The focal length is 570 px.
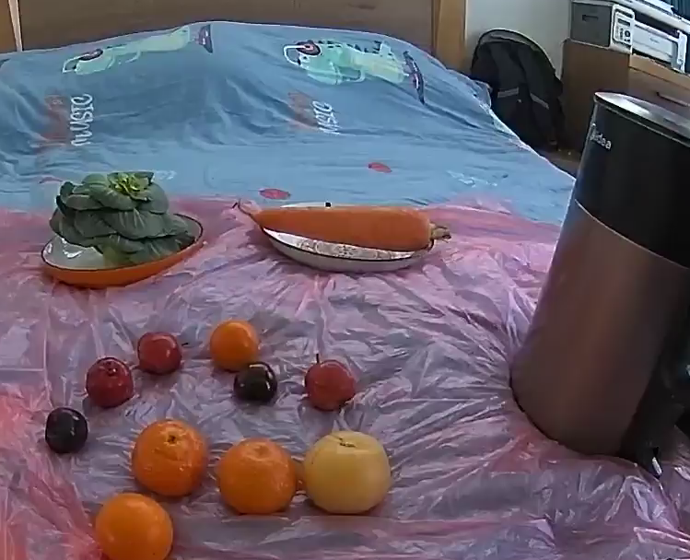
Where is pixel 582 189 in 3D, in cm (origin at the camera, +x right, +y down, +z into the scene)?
(16.4, -7.0, 36.4)

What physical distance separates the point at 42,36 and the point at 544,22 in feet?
5.792

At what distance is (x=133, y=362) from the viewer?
405 mm

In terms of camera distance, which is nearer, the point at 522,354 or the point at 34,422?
the point at 34,422

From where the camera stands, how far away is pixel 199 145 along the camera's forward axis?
104.3 cm

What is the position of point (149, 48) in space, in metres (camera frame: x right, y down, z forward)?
(-0.425, -0.585, 1.241)

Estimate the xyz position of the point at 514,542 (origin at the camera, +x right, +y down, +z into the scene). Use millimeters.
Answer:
(102, 138, 286)

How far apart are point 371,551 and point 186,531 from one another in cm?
10.0

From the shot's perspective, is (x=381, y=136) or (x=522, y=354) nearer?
(x=522, y=354)

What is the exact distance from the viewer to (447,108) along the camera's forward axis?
1476 mm

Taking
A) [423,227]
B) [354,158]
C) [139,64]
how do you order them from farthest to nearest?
[139,64], [354,158], [423,227]

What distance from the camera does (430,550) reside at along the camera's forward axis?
0.275m

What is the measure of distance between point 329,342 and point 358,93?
1066mm

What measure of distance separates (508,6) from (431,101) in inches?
32.90

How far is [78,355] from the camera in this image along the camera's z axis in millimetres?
392

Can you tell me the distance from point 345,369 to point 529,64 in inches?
73.13

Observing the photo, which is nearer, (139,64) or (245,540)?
(245,540)

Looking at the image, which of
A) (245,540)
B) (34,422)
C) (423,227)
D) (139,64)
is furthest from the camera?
(139,64)

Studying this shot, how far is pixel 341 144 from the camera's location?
1.123m

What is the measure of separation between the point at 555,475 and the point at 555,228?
0.521 meters

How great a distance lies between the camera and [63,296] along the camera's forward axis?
0.477 meters

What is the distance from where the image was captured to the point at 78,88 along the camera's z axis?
1.142 meters

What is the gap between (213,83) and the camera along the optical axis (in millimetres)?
1183
